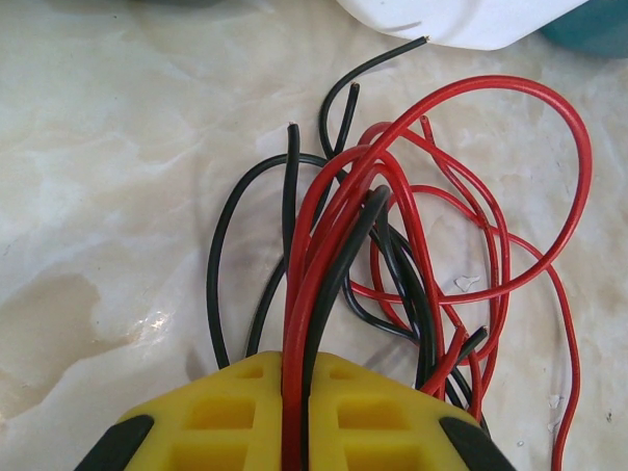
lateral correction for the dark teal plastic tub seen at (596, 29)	Right by 18.3 cm
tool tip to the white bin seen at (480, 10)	16.8 cm
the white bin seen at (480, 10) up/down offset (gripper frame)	Up by 7.8 cm
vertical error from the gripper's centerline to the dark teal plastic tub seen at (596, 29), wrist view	Up by 7.1 cm
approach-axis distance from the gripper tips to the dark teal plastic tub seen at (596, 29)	20.7 cm
